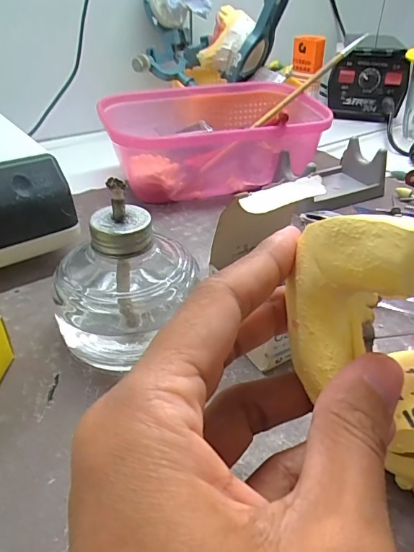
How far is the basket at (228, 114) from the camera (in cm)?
39.3
